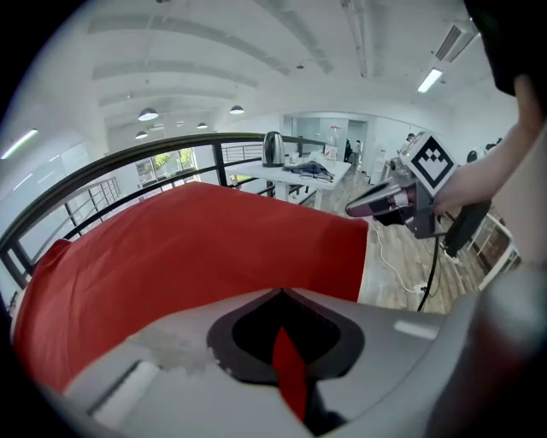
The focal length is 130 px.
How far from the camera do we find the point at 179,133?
451.9 cm

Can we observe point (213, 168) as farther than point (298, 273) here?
Yes

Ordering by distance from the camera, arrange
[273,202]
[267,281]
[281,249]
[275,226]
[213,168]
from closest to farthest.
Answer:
[267,281] < [281,249] < [275,226] < [273,202] < [213,168]

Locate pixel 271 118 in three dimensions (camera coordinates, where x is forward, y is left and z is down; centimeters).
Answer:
(452.6, 27.6, -439.2)

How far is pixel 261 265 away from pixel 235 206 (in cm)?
21.5

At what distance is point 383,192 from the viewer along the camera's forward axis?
0.176 m

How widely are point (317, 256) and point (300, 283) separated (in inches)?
2.04

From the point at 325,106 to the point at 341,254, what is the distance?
17.889 feet

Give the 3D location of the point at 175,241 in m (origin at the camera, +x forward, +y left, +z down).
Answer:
(0.210, 0.197, 0.035)

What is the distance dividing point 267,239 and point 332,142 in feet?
2.970

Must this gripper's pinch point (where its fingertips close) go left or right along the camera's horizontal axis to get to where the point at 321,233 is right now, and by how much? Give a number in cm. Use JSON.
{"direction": "right", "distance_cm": 7.2}

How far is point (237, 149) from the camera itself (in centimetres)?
602.0

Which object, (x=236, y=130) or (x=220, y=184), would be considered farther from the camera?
(x=236, y=130)

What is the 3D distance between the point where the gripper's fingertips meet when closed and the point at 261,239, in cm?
11.5

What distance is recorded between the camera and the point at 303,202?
7.038 feet

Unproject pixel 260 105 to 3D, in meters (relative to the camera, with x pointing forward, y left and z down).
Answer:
(4.295, 0.743, -4.955)

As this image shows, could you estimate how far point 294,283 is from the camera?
0.149 m

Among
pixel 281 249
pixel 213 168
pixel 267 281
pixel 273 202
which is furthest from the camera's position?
pixel 213 168

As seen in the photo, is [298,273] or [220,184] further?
[220,184]

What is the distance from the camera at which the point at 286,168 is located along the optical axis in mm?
665

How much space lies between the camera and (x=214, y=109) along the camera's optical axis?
16.141ft

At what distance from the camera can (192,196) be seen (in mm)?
435

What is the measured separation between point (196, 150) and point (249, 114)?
12.155 feet

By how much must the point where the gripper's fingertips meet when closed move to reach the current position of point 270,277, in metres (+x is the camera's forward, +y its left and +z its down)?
(0.046, 0.017, 0.015)

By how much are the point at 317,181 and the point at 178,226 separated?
497mm

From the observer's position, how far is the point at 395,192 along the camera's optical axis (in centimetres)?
15.9
